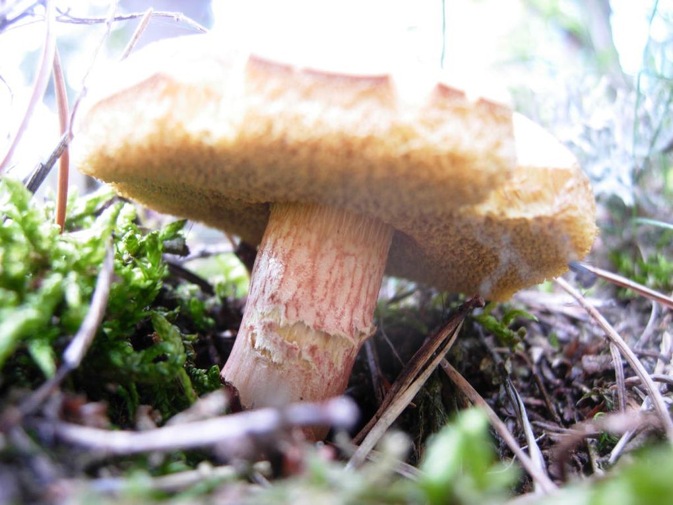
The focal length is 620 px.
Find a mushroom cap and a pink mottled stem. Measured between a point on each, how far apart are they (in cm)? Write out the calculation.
Mushroom cap: pixel (342, 156), depth ≈ 8.8 cm
Pink mottled stem: pixel (307, 305), depth ≈ 11.6 cm
Offset in the image plane ≈ 2.4 cm
Depth offset = 11.6 - 8.8 = 2.8 cm
Straight-line distance = √(offset in the image plane² + depth offset²) = √(2.4² + 2.8²) = 3.7 cm
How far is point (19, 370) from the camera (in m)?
0.092
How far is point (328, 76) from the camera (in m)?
0.087
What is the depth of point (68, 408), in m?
0.081
